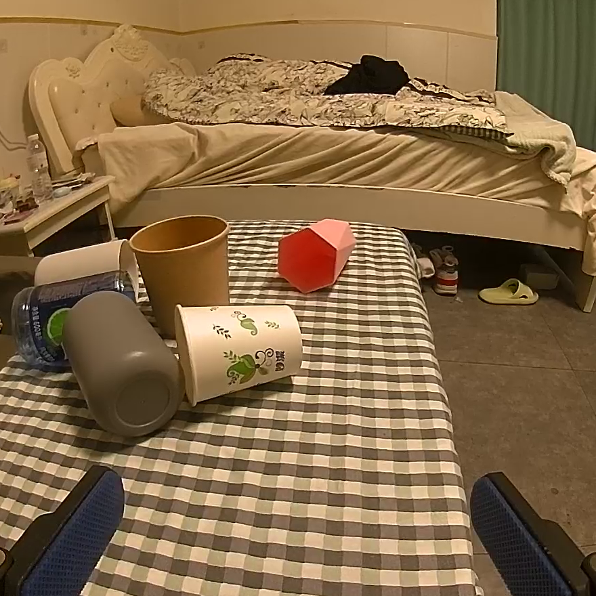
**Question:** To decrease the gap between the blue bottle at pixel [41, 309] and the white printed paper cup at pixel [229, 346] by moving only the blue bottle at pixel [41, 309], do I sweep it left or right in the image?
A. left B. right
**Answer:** B.

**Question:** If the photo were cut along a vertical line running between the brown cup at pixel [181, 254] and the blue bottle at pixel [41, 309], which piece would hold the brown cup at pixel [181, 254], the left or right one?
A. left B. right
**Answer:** B.

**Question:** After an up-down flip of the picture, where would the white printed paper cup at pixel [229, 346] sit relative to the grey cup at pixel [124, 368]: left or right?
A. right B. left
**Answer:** A.

